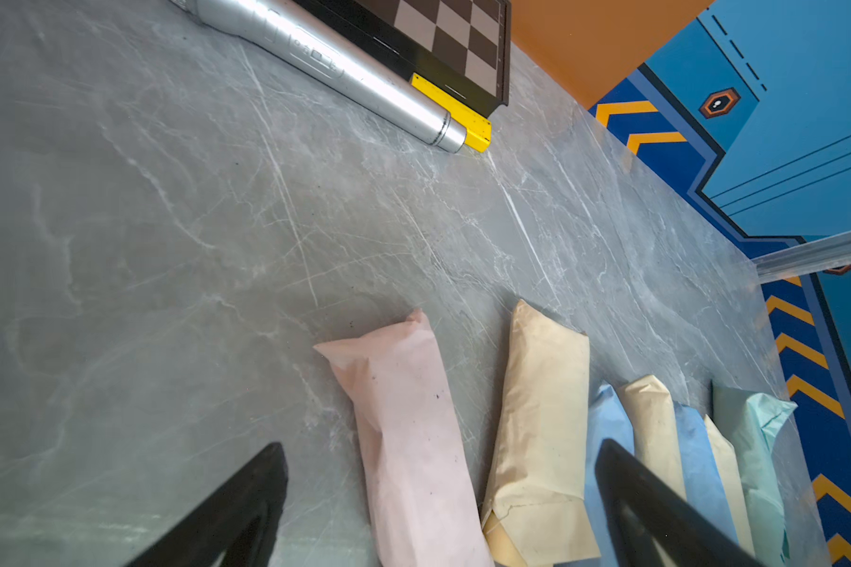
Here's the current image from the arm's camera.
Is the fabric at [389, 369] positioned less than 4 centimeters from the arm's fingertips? nope
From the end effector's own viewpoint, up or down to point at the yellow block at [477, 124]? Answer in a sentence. The gripper should go up.
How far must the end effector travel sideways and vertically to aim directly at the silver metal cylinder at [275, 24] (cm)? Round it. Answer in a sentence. The offset is 11 centimeters to the left and 13 centimeters up.
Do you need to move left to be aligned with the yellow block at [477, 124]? nope
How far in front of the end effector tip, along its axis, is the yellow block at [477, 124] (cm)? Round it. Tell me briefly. 29 centimeters forward.
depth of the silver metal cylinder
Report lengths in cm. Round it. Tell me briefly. About 21 centimeters.
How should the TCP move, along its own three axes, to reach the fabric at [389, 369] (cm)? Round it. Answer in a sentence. Measured from the fingertips in the gripper's own frame, the fabric at [389, 369] lies 3 centimeters to the left, 3 centimeters down and 7 centimeters forward.
